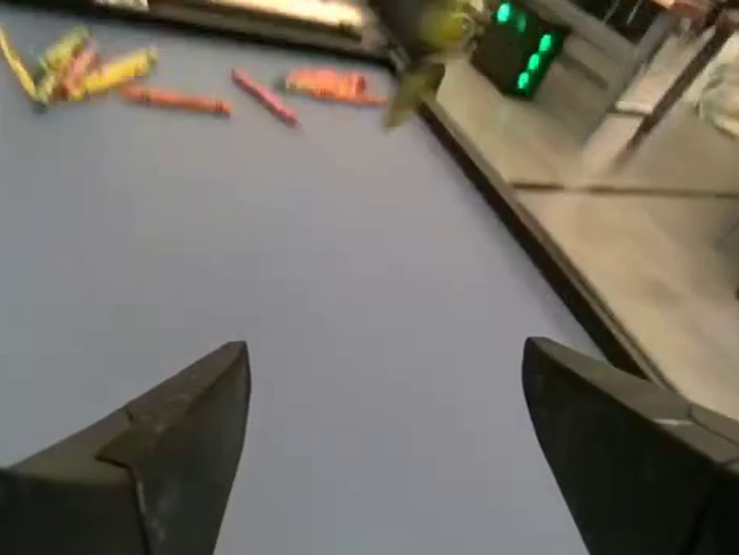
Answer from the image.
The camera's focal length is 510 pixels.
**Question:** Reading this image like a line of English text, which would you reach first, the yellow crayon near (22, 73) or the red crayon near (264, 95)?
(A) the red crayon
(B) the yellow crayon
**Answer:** B

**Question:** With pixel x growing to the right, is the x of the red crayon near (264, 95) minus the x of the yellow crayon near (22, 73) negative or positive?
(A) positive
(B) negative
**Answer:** A

